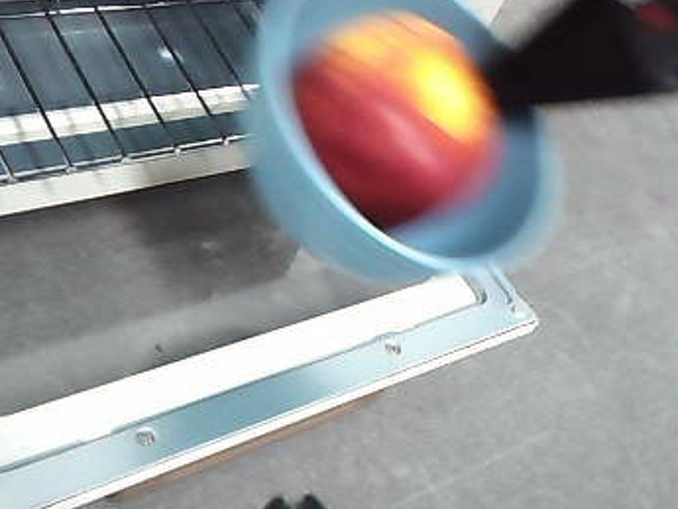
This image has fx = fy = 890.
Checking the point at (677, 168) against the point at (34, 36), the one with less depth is the point at (34, 36).
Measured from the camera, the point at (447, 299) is 427 mm away.
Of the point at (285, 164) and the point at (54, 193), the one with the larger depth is the point at (54, 193).
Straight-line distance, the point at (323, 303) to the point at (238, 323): 49 mm.
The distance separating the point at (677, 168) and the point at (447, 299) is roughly 303 mm.
